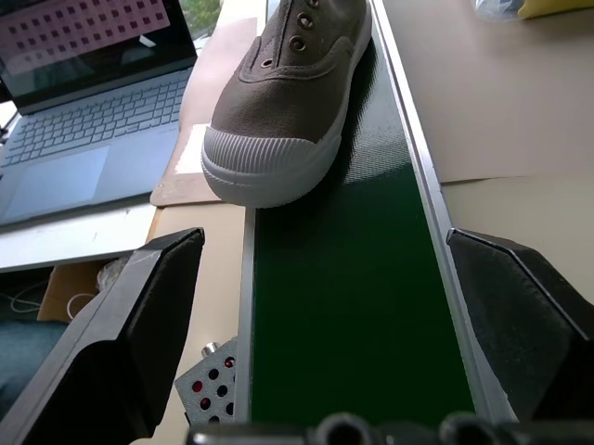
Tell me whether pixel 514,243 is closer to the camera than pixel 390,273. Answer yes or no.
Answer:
yes
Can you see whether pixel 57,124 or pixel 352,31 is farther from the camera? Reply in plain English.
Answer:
Farther: pixel 57,124
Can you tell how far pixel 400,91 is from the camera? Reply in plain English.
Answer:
211 millimetres, roughly.
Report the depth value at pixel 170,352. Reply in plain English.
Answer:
Close to 76 millimetres.
